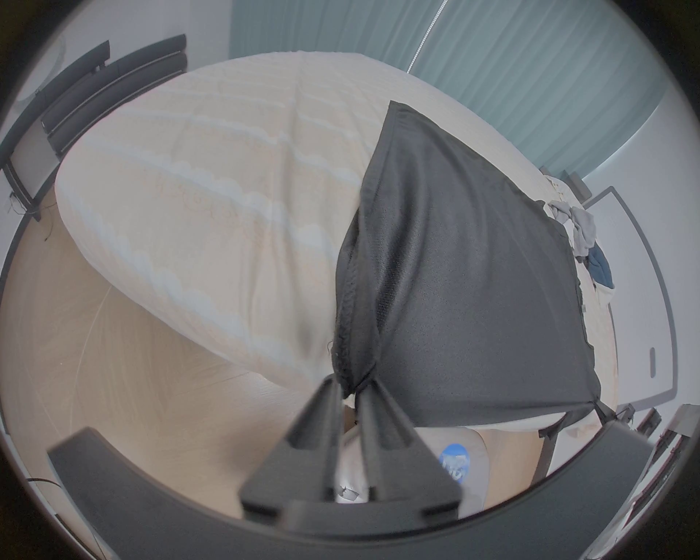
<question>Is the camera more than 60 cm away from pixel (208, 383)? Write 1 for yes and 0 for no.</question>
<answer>0</answer>
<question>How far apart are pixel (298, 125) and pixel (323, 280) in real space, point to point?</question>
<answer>17.9 cm</answer>
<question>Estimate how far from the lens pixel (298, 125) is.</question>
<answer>16.6 cm</answer>
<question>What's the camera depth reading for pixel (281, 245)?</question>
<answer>11.4 cm</answer>
